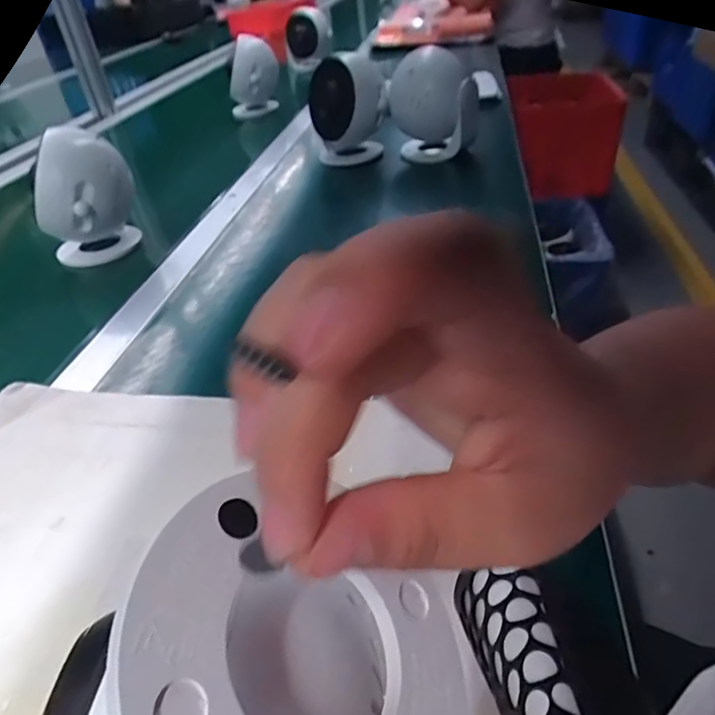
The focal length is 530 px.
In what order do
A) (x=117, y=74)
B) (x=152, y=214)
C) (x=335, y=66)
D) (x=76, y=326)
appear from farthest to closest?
(x=117, y=74), (x=76, y=326), (x=152, y=214), (x=335, y=66)

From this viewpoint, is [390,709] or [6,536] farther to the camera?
[6,536]

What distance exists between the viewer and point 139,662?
0.104 m

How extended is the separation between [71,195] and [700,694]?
64.7cm

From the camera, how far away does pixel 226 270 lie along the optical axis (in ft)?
1.789

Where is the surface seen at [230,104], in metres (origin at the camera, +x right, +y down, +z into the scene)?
(-0.256, -0.511, 1.078)

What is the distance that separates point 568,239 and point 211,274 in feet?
4.789

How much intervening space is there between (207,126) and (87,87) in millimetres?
233

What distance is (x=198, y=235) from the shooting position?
24.36 inches

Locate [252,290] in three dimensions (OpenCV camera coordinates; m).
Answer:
(-0.096, -0.061, 0.487)

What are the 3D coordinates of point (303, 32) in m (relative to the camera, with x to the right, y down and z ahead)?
(-0.125, -0.755, 1.239)

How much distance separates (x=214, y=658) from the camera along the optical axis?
4.45 inches

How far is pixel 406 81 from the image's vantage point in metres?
0.679

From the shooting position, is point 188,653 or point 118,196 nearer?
point 188,653

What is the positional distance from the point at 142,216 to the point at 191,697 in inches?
47.98

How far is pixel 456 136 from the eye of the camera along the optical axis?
27.19 inches

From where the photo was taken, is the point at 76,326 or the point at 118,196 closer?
the point at 118,196

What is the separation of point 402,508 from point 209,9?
9.302 feet

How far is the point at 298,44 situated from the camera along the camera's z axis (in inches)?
49.84

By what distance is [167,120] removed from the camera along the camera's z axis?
3.819 feet

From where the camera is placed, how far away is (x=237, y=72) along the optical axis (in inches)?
38.39

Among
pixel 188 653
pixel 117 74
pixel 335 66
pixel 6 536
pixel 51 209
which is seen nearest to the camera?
pixel 188 653

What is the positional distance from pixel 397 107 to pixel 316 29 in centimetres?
70.1
